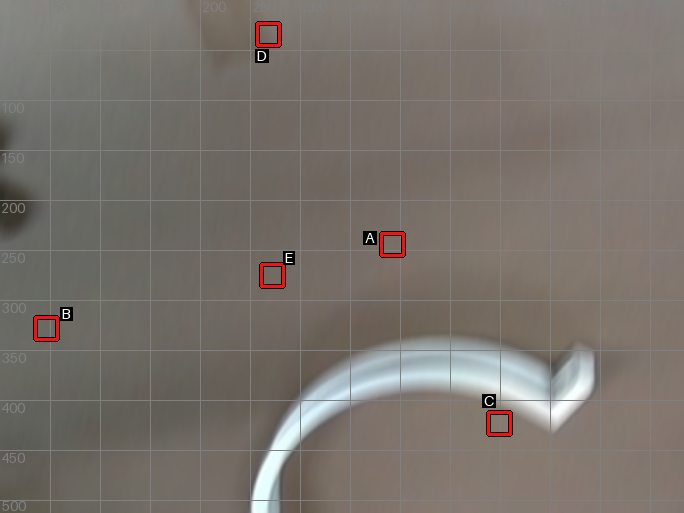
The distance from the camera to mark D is 35.5 cm.
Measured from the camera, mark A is 37.5 cm away.
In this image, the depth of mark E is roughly 38.6 cm.
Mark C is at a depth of 39.5 cm.
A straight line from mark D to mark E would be 9.4 cm long.
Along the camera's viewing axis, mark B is 40.6 cm out.
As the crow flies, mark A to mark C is 9.3 cm.
